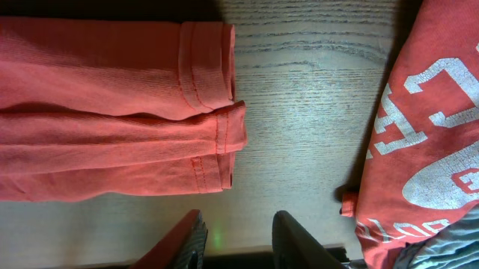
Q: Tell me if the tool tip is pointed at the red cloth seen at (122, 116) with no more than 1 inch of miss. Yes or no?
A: no
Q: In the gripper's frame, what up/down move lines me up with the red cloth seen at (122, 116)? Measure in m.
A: It's 0.024 meters up.
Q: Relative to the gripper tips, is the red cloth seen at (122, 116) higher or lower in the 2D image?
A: In the 2D image, the red cloth seen at (122, 116) appears higher than the gripper tips.
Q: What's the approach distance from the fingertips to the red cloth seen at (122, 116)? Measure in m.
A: Roughly 0.054 meters ahead of the tips.
